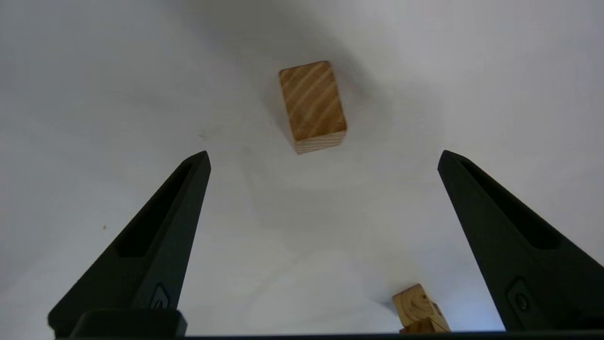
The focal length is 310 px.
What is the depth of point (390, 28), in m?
0.139
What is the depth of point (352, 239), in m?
0.224
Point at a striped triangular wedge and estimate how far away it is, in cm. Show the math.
Position in the image: (313, 106)
Endpoints: (286, 113), (340, 100)
Size in the image = sqrt((340 - 286)^2 + (113 - 100)^2) = 56 px
True size: about 2.5 cm
Depth = focal length * true size / size in the image = 310 * 2.5 / 56 = 13.8 cm
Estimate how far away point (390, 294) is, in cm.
28.1
